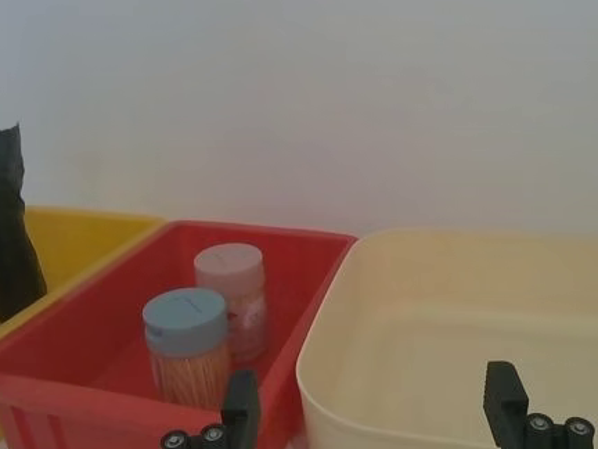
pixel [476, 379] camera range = 37.9 centimeters
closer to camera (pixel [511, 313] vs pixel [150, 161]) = pixel [511, 313]
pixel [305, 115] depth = 49.9 centimeters
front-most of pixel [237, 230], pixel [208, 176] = pixel [237, 230]
